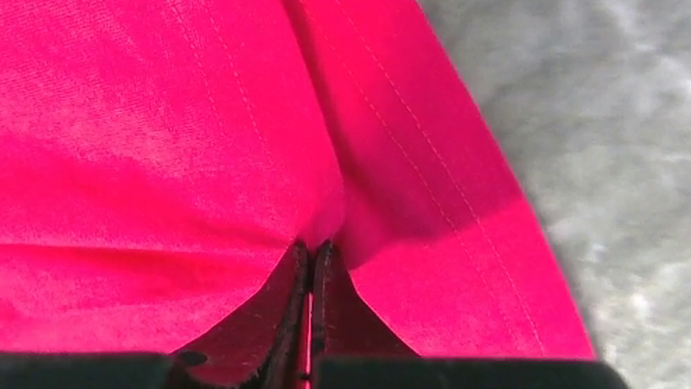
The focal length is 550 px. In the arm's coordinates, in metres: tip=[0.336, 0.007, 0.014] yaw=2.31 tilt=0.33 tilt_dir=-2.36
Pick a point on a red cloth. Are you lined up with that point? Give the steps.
Red cloth: pixel (157, 67)
Going straight down, the gripper lands at: (315, 252)
Gap right in the image ≈ -0.034 m
Gap up in the image ≈ 0.053 m
Image right, in the arm's axes = (cos(yaw), sin(yaw)) = (cos(2.31), sin(2.31)) = (-0.674, 0.739)
Image up, in the arm's axes = (-sin(yaw), cos(yaw)) = (-0.739, -0.674)
Move = gap right × image right + gap up × image up = -0.034 × (-0.674, 0.739) + 0.053 × (-0.739, -0.674) = (-0.016, -0.061) m
Target = tip + move = (0.336, 0.007) + (-0.016, -0.061) = (0.320, -0.054) m
Length of the move = √((-0.016)² + (-0.061)²) = 0.063 m
Lined up (within 0.02 m)? 0.063 ≥ 0.02, so no
